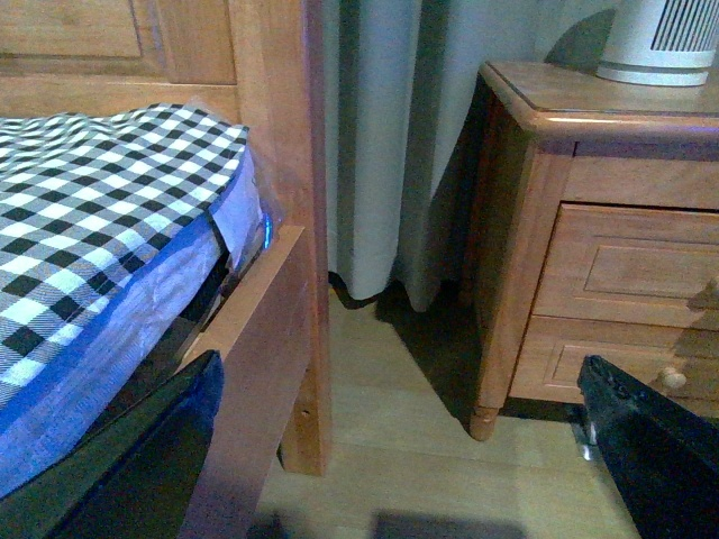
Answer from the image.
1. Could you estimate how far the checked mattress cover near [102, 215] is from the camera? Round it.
23 cm
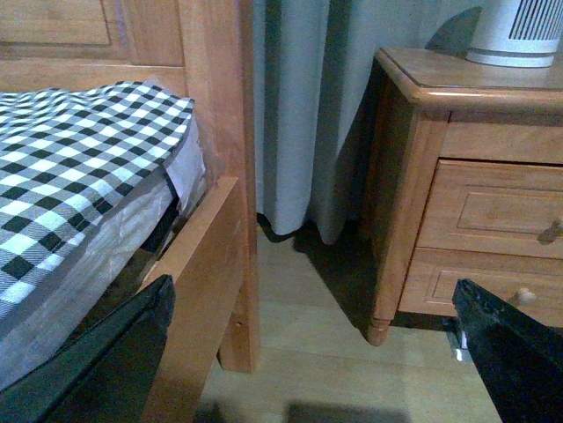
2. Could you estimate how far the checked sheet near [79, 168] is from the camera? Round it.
23 cm
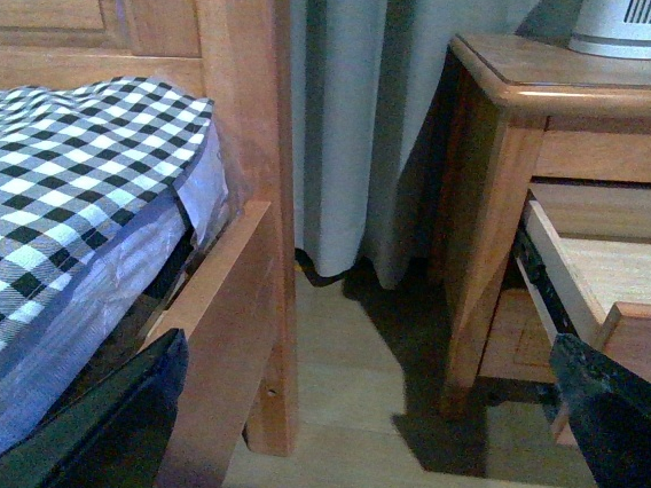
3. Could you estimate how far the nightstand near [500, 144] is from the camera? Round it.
44 cm
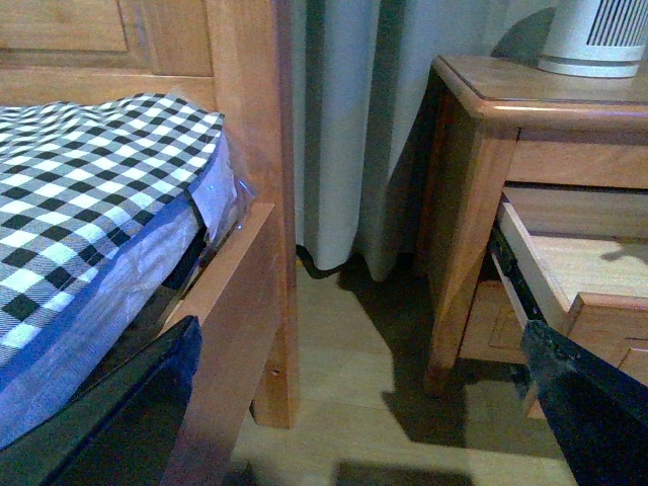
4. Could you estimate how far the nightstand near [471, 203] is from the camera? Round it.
47 cm
